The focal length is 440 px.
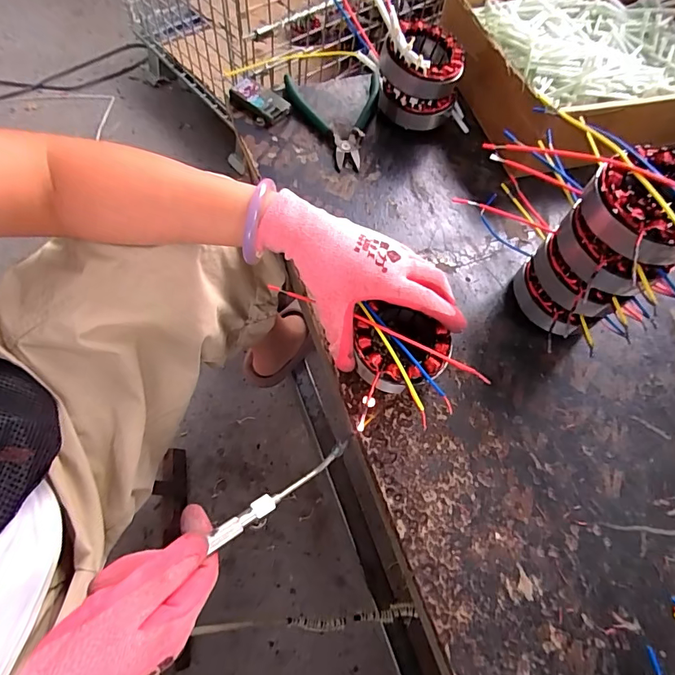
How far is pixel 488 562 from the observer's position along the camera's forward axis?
341mm

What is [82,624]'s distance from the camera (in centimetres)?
23.4

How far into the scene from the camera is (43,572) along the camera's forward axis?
1.162 feet

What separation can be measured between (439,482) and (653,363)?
0.830ft

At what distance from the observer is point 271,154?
491mm

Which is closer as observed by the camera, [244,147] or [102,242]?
[102,242]

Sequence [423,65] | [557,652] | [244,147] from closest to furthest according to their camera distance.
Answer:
[557,652], [423,65], [244,147]

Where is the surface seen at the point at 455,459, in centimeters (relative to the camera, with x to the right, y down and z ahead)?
(10.0, 10.3, 37.3)

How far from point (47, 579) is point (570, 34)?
73.8 cm

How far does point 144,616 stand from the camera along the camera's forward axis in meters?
0.24

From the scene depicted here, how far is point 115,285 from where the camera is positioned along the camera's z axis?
0.38 m

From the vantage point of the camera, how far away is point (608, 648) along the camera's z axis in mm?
325

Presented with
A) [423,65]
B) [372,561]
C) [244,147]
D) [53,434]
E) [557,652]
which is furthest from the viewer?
[372,561]

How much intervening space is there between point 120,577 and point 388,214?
0.39 meters

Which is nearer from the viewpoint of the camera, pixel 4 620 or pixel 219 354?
pixel 4 620

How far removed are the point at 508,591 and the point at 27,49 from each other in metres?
1.87

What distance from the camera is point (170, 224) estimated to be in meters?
0.35

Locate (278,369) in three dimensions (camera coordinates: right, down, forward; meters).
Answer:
(-0.104, 0.056, 0.778)

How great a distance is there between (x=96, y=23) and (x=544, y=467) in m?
1.84

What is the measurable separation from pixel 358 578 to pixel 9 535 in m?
0.64

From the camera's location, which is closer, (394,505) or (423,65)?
(394,505)

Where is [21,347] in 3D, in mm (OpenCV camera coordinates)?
(-273, 9, 383)

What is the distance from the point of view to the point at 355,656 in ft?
2.50
